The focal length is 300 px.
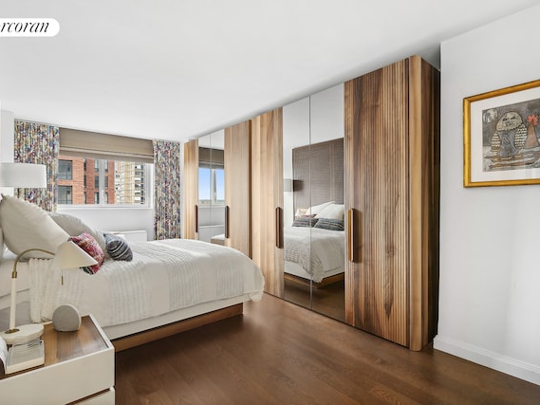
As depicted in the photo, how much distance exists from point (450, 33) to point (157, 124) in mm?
4029

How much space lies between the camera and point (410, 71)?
246 cm

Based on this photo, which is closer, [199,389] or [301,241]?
[199,389]

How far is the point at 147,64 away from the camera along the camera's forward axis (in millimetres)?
2733

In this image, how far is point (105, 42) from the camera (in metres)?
2.34

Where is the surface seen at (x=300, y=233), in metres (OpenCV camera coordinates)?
(0.34, 0.36, 3.44)

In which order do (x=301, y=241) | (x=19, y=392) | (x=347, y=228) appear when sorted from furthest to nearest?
(x=301, y=241) > (x=347, y=228) > (x=19, y=392)

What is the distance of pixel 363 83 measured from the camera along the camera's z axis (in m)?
2.81

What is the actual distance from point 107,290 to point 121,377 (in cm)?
59

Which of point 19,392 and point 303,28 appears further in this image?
point 303,28

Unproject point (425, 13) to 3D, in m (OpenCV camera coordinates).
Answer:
(1.05, -1.27, 2.07)

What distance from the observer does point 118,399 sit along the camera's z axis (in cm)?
177

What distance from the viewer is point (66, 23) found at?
82.3 inches

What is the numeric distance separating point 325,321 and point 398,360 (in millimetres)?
865

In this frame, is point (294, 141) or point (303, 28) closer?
point (303, 28)

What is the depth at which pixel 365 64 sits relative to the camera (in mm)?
2813

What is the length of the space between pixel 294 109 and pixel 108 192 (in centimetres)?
398

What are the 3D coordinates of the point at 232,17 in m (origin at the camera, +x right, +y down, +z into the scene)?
(-0.26, -1.28, 2.08)

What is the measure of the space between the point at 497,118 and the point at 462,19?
73cm

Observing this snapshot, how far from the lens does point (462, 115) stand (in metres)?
2.36

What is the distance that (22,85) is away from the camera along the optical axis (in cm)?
317

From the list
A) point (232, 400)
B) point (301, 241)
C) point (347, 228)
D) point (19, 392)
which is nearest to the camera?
point (19, 392)

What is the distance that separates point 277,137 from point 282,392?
272 centimetres
